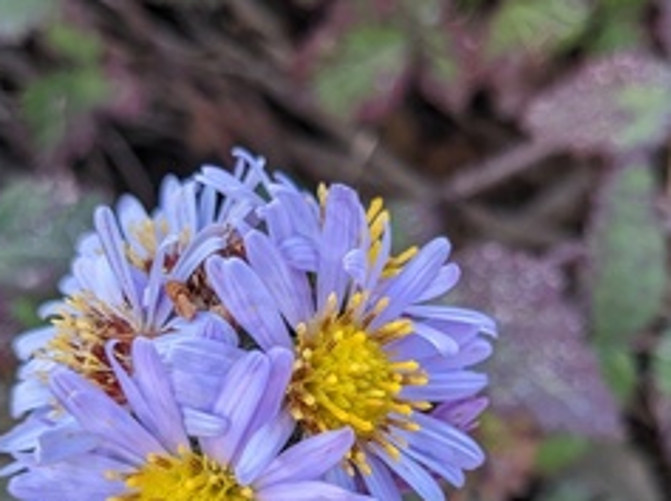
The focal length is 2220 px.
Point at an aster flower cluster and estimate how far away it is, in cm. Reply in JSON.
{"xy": [236, 420], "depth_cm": 15.6}
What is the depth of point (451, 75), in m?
0.226
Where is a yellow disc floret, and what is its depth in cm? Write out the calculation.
Pixel: (355, 375)
Endpoints: (332, 295), (363, 465)
Size in pixels = √((363 − 332)² + (465 − 295)²) = 173 px
True size ≈ 1.3 cm
Distance from the camera = focal length × true size ÷ size in pixels = 2220 × 1.3 ÷ 173 = 16.7 cm
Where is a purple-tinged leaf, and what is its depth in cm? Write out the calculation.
Pixel: (539, 346)
Endpoints: (485, 244), (595, 437)
Size in pixels = √((595 − 485)² + (437 − 244)²) = 222 px
True size ≈ 2.0 cm
Distance from the camera = focal length × true size ÷ size in pixels = 2220 × 2.0 ÷ 222 = 20.0 cm
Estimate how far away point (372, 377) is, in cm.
16.2
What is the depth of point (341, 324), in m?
0.163
